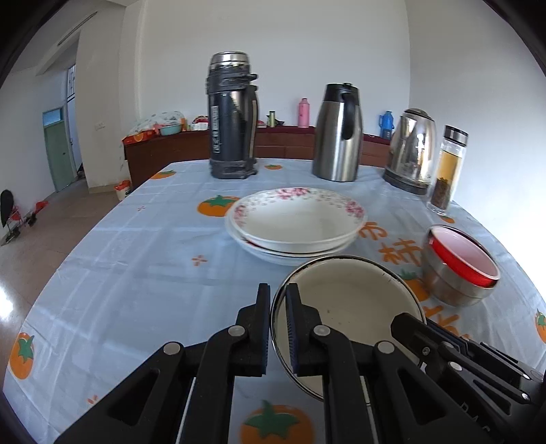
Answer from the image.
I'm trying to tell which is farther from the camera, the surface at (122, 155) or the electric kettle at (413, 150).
It's the surface at (122, 155).
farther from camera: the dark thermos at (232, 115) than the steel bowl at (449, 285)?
yes
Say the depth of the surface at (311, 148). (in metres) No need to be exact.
About 2.02 m.
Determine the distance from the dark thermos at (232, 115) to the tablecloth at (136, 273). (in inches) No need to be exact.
Best guess: 15 in.
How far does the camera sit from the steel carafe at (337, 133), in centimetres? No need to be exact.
The camera is 45 cm from the steel carafe at (337, 133).
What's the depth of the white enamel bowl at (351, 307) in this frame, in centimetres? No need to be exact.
15 cm from the camera.
